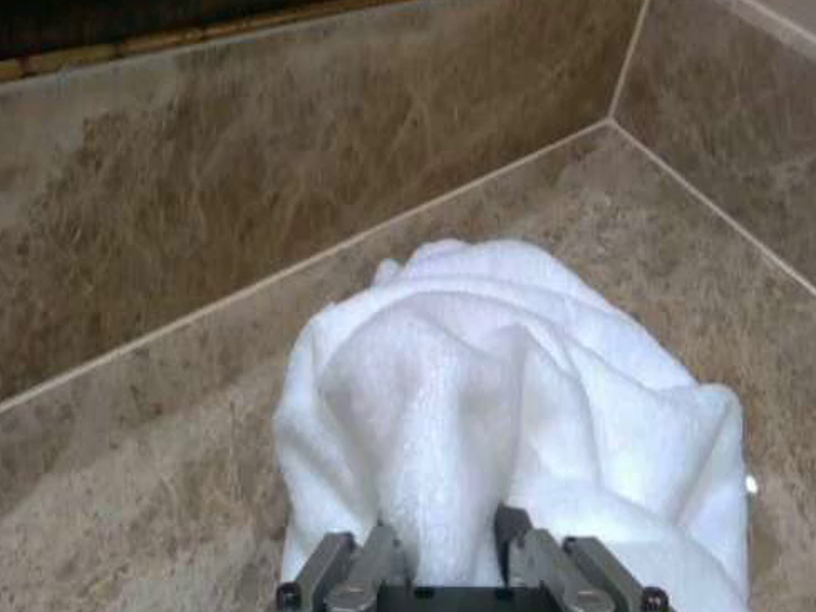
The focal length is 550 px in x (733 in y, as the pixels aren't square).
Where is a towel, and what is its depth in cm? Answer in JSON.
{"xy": [478, 381], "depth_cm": 19.5}
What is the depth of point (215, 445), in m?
0.29
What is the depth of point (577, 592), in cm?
12.7
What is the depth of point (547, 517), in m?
0.20
